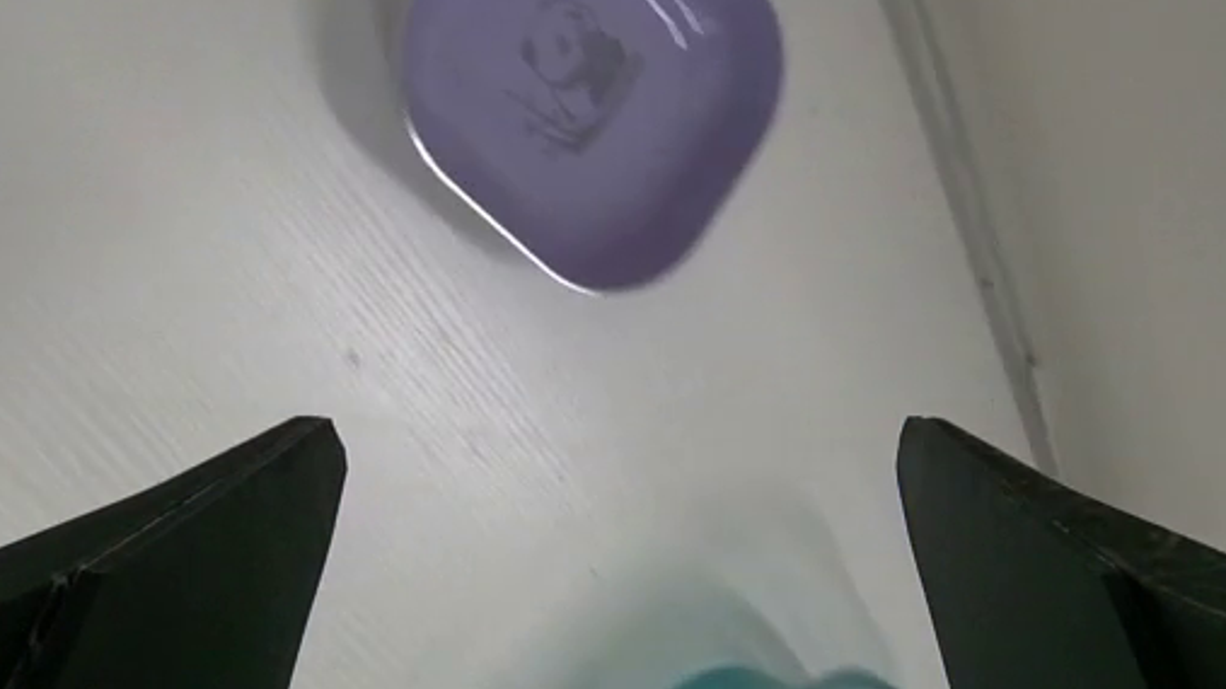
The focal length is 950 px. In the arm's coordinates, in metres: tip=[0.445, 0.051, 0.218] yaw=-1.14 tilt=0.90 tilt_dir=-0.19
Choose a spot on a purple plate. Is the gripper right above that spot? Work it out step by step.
Purple plate: at (583, 47)
Going straight down, the gripper lands at: (271, 290)
Offset right in the image ≈ 0.115 m
Offset up in the image ≈ 0.081 m
Image right, in the arm's axes = (cos(yaw), sin(yaw)) = (cos(-1.14), sin(-1.14)) = (0.418, -0.909)
Image up, in the arm's axes = (-sin(yaw), cos(yaw)) = (0.909, 0.418)
Move = offset right × image right + offset up × image up = 0.115 × (0.418, -0.909) + 0.081 × (0.909, 0.418) = (0.122, -0.071) m
Target = tip + move = (0.445, 0.051) + (0.122, -0.071) = (0.567, -0.020) m
Distance to move = √(0.122² + (-0.071)²) = 0.141 m
Lined up (within 0.02 m)? 0.141 ≥ 0.02, so no
